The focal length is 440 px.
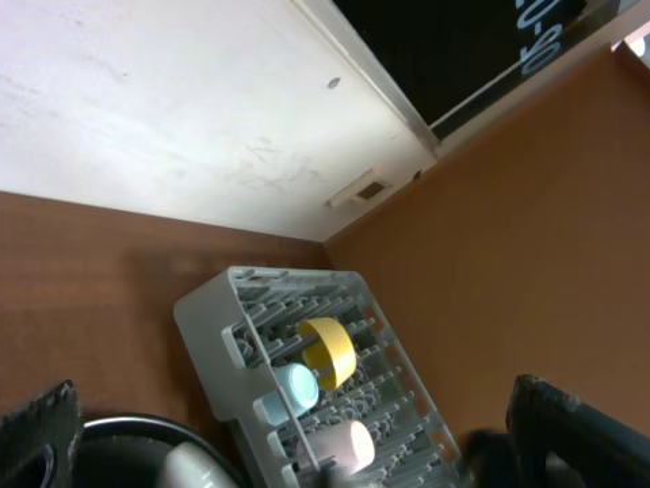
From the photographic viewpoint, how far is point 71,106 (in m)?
0.422

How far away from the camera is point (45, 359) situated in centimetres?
40.5

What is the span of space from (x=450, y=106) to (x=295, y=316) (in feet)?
1.893

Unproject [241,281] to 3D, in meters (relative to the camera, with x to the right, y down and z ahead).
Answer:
(-0.116, 0.052, 0.605)

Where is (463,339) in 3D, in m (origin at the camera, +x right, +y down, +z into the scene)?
(0.310, 0.215, 1.007)

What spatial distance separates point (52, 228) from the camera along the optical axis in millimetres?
498

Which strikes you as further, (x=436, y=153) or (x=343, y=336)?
(x=436, y=153)

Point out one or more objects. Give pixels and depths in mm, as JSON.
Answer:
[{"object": "bowl", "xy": [328, 349], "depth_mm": 654}, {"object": "rack", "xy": [218, 315], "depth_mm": 552}]

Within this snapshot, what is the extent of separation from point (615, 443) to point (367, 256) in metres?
1.083

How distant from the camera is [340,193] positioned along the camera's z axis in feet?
3.122

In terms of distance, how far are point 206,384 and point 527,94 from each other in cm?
93.4

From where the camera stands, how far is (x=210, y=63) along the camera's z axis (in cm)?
46.4

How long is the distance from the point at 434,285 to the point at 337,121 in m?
0.523

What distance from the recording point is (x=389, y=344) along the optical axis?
0.938 m

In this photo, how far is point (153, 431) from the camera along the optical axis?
0.440 metres

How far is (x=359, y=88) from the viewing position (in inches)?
25.43

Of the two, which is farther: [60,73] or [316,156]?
[316,156]

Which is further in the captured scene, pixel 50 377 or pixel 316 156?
pixel 316 156
